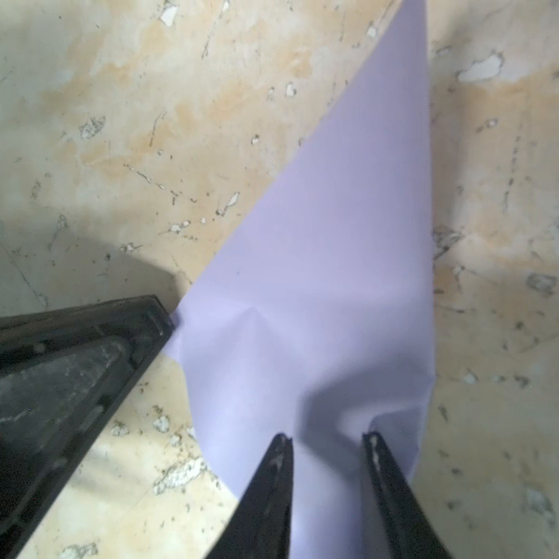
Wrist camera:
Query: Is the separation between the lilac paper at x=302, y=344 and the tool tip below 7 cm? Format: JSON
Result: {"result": true}
